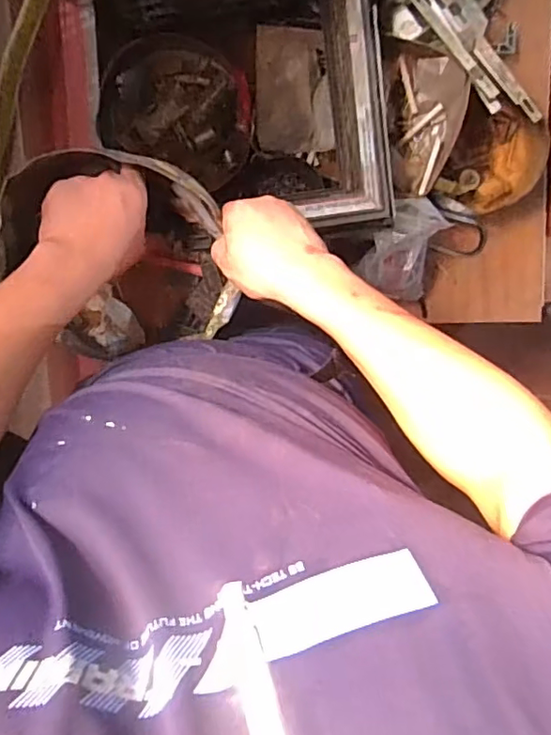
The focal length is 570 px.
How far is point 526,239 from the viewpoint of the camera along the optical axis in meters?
1.066

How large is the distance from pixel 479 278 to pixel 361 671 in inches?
38.69

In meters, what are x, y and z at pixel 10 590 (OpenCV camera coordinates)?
(-0.115, 0.096, 0.245)

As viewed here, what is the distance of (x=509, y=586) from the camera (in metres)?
0.230

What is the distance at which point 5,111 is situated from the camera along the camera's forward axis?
2.758 feet

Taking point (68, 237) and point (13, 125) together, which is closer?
point (68, 237)

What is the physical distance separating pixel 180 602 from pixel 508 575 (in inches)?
5.23

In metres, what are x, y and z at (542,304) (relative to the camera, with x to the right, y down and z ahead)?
(0.494, -0.120, 1.081)

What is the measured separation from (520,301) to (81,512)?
989 millimetres

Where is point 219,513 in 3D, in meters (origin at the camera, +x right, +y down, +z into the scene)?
(-0.027, 0.068, 0.268)

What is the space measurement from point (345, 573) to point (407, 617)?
29mm

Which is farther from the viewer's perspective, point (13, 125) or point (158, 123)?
point (158, 123)

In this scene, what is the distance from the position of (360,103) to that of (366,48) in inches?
2.97

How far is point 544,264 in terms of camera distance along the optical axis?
1.070m

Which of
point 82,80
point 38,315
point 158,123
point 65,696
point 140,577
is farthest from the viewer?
point 158,123

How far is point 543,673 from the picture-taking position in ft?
0.663

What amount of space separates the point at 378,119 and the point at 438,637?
0.756 metres

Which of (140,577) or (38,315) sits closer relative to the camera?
(140,577)

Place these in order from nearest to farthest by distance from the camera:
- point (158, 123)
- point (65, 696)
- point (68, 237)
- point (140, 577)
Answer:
point (65, 696) < point (140, 577) < point (68, 237) < point (158, 123)

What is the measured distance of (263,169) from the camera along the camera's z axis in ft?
3.126

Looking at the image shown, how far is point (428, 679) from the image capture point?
0.647 feet

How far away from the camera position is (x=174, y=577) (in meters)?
0.250

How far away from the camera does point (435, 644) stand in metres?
0.206
